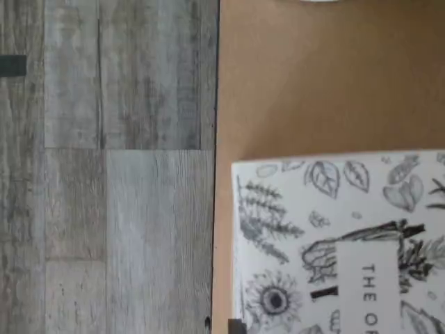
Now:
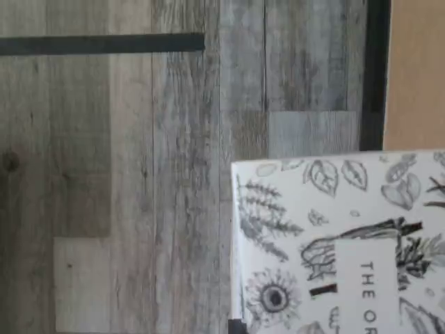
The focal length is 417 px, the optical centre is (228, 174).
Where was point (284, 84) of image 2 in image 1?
[124, 117]
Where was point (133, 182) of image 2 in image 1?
out of view
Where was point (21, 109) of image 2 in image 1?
out of view
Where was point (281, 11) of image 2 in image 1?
[119, 30]
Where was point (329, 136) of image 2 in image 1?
[180, 179]
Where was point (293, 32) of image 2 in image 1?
[134, 55]
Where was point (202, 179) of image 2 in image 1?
[24, 232]
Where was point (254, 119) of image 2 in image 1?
[88, 158]
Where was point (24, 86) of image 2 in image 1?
out of view
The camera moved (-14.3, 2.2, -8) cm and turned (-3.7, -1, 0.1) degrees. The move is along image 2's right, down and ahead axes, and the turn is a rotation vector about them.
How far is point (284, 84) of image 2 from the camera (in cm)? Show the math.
Same point in image 1: (124, 117)
Lens distortion: small
Corrected for the turn = (124, 117) rotated by (3.7, 1, -0.1) degrees = (130, 90)
Shift in x = 130 - 284 = -154 px
Pixels from centre = 130 - 228 = -98 px
Depth = (focal length * move right - pixels from centre * move ahead) / shift = (417 * (-14.3) - (-98) * (-8)) / (-154) = (-5963.1 - 784) / (-154) = -6747.1 / (-154) = 43.8 cm
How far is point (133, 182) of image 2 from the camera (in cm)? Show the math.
Same point in image 1: out of view, so can't triangulate
Depth ≈ 45.7 cm
